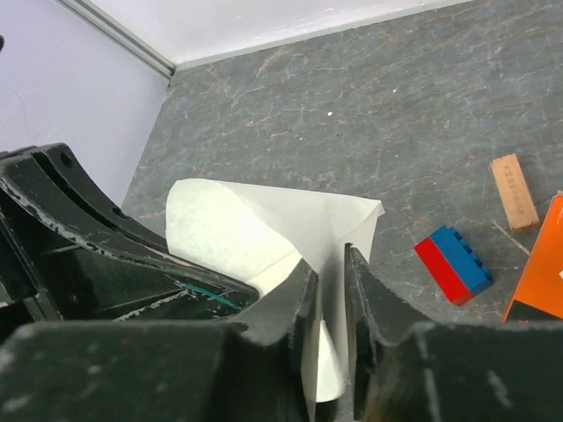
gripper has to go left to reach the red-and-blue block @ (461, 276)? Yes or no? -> no
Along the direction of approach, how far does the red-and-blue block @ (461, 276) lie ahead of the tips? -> Around 0.087 metres forward.
